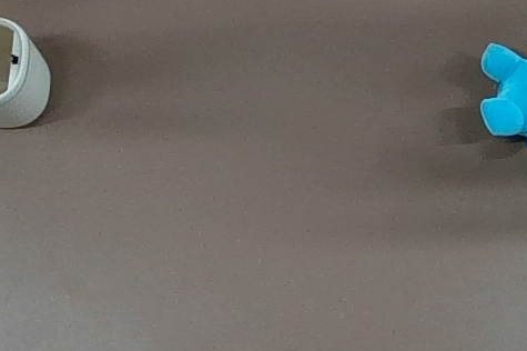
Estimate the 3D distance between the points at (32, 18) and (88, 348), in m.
0.522
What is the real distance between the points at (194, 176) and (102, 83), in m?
0.211
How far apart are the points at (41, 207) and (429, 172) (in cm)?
57.7
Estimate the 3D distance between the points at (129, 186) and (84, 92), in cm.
16.8
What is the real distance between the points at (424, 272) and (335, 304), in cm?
13.3
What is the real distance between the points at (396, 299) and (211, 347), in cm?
26.5
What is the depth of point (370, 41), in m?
1.157
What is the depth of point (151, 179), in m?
1.087
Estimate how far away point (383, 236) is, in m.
1.054
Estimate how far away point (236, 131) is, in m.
1.110
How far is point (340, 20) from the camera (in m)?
1.172
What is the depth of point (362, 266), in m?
1.036
